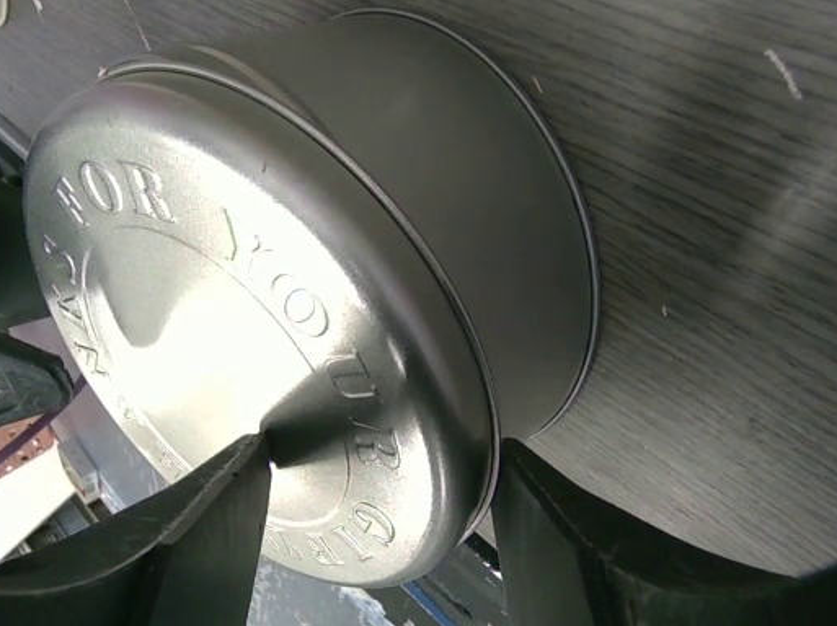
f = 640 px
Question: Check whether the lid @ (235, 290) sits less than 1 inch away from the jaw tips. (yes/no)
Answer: No

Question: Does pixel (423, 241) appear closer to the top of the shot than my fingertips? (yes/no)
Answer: Yes

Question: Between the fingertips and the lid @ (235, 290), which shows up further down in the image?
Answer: The fingertips

